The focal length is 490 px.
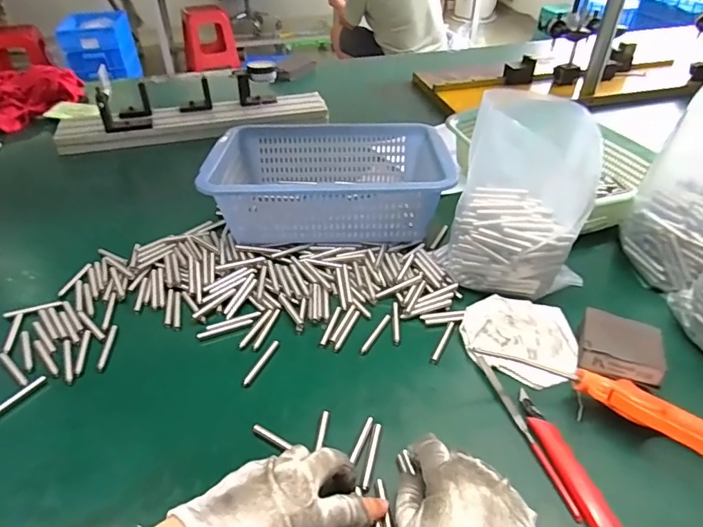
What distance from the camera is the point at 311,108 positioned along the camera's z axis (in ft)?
3.24

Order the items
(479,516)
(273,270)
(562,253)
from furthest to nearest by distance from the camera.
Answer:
(273,270) → (562,253) → (479,516)

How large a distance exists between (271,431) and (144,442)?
11.1 cm

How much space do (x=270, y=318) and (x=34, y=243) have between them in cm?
59.9

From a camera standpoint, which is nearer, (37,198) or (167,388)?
(167,388)

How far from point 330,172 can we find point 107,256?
0.34 metres

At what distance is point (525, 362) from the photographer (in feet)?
1.57

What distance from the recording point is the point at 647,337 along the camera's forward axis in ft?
1.53

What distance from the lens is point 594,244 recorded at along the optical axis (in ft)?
2.20

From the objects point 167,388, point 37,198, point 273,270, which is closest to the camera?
point 167,388

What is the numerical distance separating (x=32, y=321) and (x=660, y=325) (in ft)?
2.31

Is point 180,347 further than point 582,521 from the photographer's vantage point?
Yes

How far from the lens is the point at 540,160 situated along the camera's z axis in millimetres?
495

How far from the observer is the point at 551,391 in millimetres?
459

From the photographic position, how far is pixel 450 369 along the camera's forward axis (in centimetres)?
48.2

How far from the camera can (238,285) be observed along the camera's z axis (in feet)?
1.89

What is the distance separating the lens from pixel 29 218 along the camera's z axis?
0.87 meters

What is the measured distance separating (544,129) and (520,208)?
0.282ft

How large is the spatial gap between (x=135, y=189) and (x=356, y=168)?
0.47 m

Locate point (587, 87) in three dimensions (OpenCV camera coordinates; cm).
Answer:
(50.0, -37.4, 104.4)

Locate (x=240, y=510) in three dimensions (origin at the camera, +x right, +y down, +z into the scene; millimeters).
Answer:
(-71, 157, 312)

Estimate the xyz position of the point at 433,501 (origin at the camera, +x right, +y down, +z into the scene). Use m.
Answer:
(0.054, 0.158, 0.326)

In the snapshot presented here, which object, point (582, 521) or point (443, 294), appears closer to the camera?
point (582, 521)
